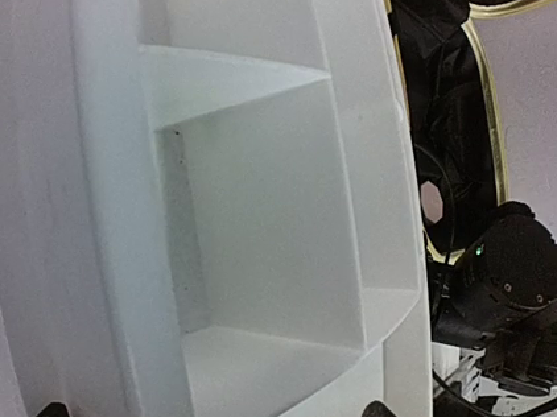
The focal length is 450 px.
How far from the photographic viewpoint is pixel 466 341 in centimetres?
28.7

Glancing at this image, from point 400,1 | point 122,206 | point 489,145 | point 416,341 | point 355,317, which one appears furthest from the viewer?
point 489,145

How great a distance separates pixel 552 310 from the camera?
0.229m

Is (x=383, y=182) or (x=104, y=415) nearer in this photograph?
(x=104, y=415)

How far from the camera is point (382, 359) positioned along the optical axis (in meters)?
0.199

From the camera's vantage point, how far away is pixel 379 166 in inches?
7.13

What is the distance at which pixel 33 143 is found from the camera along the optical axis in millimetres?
68

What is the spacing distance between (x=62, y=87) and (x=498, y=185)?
79.8 centimetres

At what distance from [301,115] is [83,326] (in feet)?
0.350

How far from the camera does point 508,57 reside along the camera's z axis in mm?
799

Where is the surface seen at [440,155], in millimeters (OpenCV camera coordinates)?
(275, -88, 730)

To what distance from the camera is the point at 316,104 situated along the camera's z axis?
5.77 inches

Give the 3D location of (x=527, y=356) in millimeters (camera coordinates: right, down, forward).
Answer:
(170, 99, 264)

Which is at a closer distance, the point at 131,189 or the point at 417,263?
the point at 131,189

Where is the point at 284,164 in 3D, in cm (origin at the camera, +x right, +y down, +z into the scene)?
(0.2, -1.5, 15.7)

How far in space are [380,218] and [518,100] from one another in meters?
0.781

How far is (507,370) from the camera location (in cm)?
27.0

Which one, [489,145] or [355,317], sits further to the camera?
[489,145]

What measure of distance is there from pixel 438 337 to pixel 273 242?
0.612 ft

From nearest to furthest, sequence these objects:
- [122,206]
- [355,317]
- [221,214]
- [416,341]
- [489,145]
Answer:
[122,206] < [355,317] < [221,214] < [416,341] < [489,145]

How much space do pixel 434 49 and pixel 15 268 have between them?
2.609 ft

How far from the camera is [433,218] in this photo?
669mm

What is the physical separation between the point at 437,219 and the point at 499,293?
47.6 centimetres
